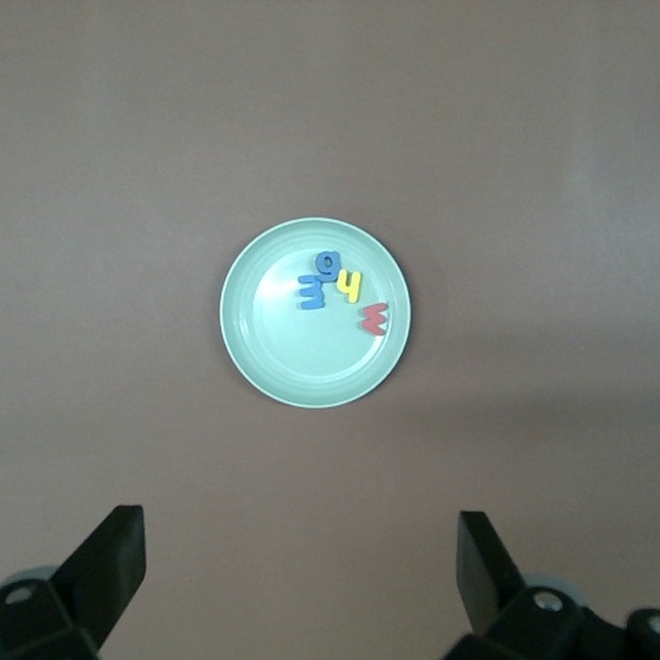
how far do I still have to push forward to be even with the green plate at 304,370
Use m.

0.418 metres

